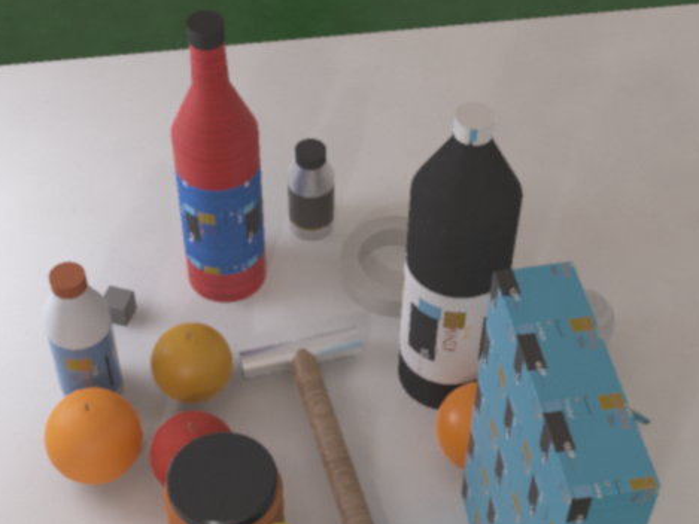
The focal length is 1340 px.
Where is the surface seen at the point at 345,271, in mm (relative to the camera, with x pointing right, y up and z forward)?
(-4, -9, 1269)

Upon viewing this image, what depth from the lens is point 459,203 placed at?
1.011 meters

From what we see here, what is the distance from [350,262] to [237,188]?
161 mm

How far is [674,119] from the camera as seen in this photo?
4.772 ft

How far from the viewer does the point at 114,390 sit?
46.41 inches

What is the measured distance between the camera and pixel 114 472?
1.101 metres

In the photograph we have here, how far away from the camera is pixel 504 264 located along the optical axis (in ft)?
3.503

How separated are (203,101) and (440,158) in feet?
0.722

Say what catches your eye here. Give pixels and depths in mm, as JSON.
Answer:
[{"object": "bottle", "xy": [81, 332], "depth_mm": 1104}, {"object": "box", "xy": [553, 478], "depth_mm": 829}]

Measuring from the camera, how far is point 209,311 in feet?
4.150

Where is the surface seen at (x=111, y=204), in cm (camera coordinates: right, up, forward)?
(-24.2, 5.8, 135.8)

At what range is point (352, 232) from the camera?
4.275ft

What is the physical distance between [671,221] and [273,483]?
1.883ft

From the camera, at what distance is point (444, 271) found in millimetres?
1056
